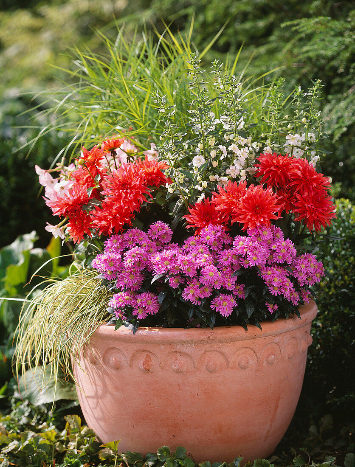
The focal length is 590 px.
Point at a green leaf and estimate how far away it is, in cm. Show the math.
Location: (43, 387)
Edges: (18, 384), (76, 392)
Span in the image = sqrt((76 - 18)**2 + (392 - 384)**2) = 59 px
Physical span ~ 12.5 cm
Depth = focal length * physical span / span in the image = 590 * 12.5 / 59 = 125.0 cm
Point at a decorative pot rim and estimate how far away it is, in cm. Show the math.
Location: (208, 332)
Edges: (96, 336), (314, 317)
Span in the image = sqrt((314 - 96)**2 + (336 - 317)**2) = 219 px
Physical span ~ 37.4 cm
Depth = focal length * physical span / span in the image = 590 * 37.4 / 219 = 100.8 cm
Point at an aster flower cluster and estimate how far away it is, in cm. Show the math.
Location: (204, 275)
Edges: (101, 275), (322, 275)
Span in the image = 322 - 101 = 221 px
Physical span ~ 38.2 cm
Depth = focal length * physical span / span in the image = 590 * 38.2 / 221 = 102.0 cm
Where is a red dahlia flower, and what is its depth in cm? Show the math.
Location: (126, 187)
Edges: (125, 209), (126, 164)
Span in the image = sqrt((126 - 125)**2 + (209 - 164)**2) = 45 px
Physical span ~ 7.9 cm
Depth = focal length * physical span / span in the image = 590 * 7.9 / 45 = 103.6 cm
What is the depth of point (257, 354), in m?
1.021
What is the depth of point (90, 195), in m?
1.095
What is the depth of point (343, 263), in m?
1.316
